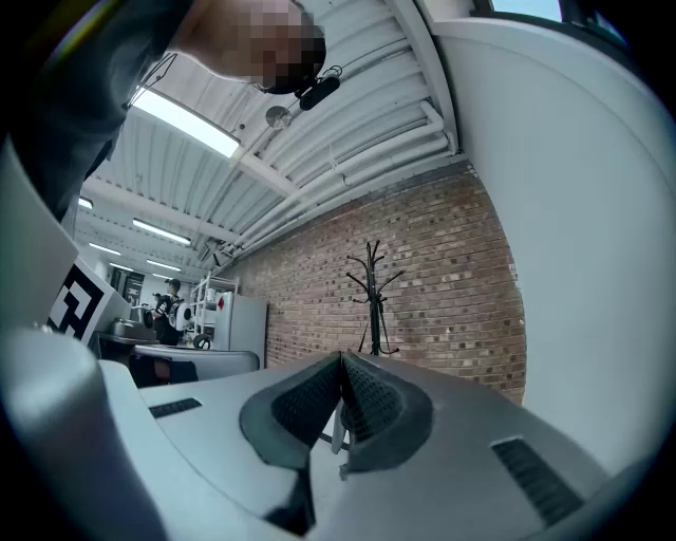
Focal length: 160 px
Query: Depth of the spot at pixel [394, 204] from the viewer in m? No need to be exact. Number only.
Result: 1.4
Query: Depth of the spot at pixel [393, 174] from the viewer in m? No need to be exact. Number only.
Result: 1.3
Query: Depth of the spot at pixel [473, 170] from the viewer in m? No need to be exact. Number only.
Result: 1.0
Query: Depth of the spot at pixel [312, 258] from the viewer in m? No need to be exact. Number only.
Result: 1.9
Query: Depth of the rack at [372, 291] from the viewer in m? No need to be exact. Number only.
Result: 1.0
